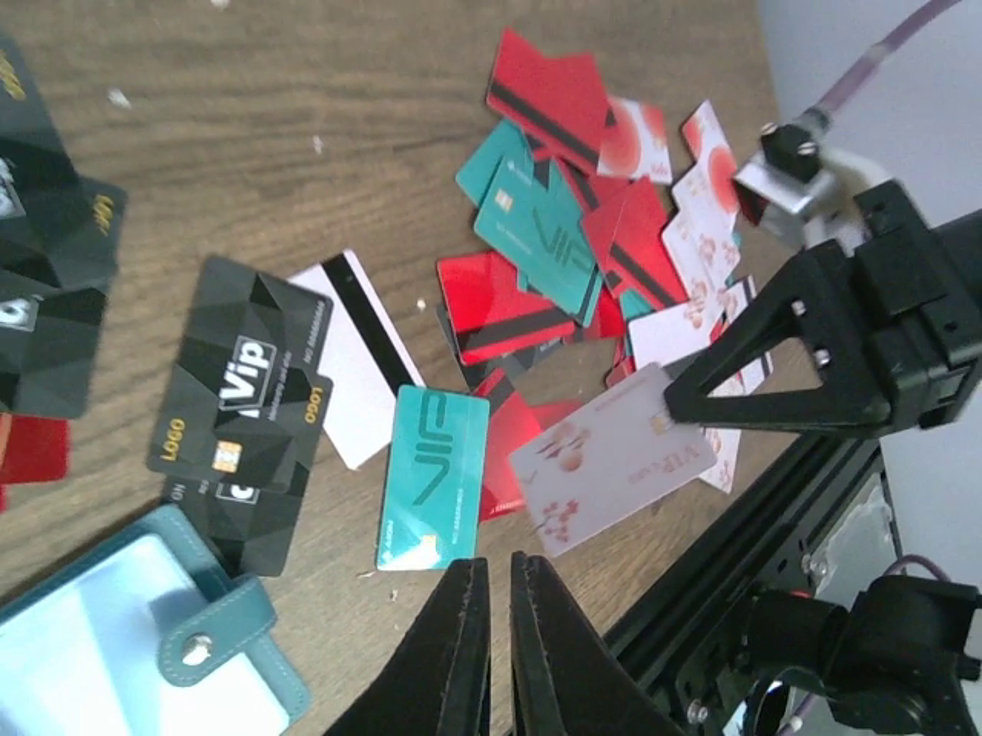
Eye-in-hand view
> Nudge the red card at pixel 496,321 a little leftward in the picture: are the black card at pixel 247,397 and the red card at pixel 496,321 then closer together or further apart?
closer together
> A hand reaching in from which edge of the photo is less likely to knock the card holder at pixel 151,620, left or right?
right
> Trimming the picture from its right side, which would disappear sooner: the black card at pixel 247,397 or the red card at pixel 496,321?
the red card
